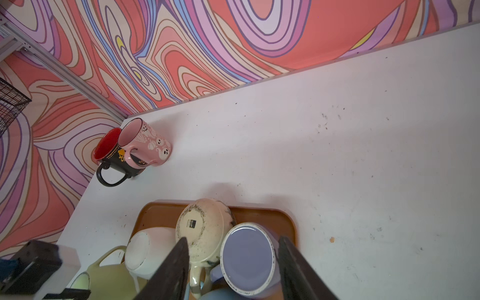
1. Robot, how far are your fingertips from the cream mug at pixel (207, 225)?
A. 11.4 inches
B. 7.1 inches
B.
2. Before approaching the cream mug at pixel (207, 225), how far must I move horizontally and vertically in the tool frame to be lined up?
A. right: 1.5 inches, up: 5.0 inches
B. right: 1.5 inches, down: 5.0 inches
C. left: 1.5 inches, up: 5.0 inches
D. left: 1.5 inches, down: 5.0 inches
D.
